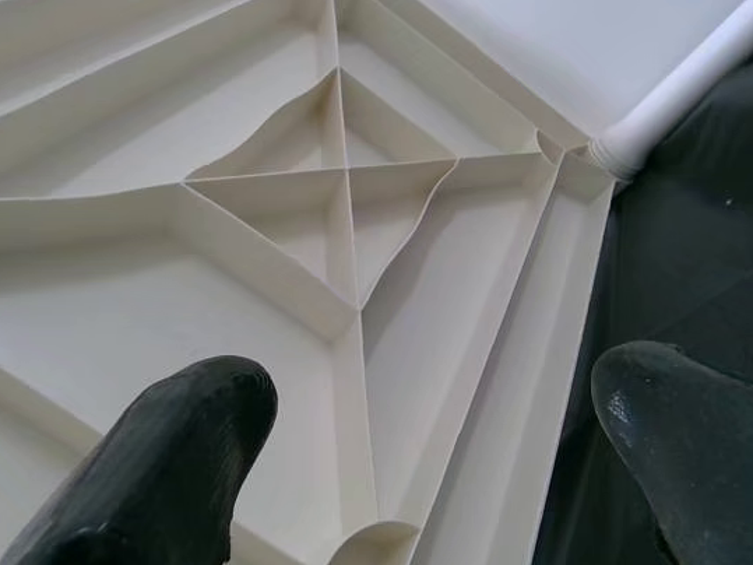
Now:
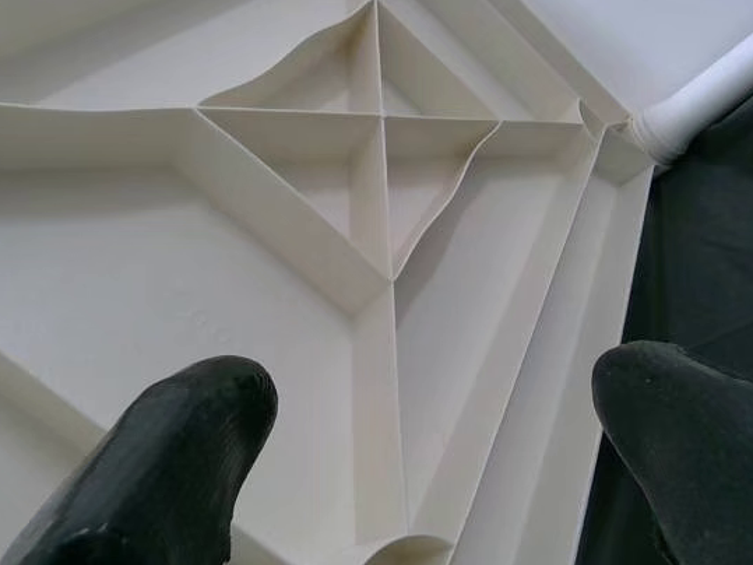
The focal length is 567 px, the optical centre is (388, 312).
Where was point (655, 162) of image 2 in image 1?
[616, 179]
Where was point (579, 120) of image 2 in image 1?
[536, 149]
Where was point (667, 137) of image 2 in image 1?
[624, 155]
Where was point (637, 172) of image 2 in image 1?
[602, 189]
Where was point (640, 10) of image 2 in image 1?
[585, 46]
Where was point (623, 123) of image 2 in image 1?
[583, 147]
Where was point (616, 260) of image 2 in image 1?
[580, 271]
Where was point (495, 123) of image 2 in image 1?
[453, 162]
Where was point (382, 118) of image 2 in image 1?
[346, 170]
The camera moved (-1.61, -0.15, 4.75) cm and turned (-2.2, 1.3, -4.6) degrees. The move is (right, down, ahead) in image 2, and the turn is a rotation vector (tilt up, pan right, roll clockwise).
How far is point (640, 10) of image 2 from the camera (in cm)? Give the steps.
Same point in image 1: (585, 46)
Lens distortion: small
Corrected for the turn = (585, 46) rotated by (2.2, -1.3, 4.6) degrees = (596, 38)
Disparity in x = 596 − 640 = -44 px
Pixels from centre = 596 − 388 = 208 px
Depth = (focal length × move right − pixels from centre × move ahead) ÷ disparity = (567 × (-1.61) − 208 × 4.75) ÷ (-44) = (-912.87 − 988) ÷ (-44) = -1900.87 ÷ (-44) = 43.2 cm
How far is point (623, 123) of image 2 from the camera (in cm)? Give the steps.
Same point in image 1: (583, 147)
Lens distortion: small
Corrected for the turn = (583, 147) rotated by (2.2, -1.3, 4.6) degrees = (584, 140)
Disparity in x = 584 − 623 = -39 px
Pixels from centre = 584 − 388 = 196 px
Depth = (focal length × move right − pixels from centre × move ahead) ÷ disparity = (567 × (-1.61) − 196 × 4.75) ÷ (-39) = (-912.87 − 931) ÷ (-39) = -1843.87 ÷ (-39) = 47.3 cm
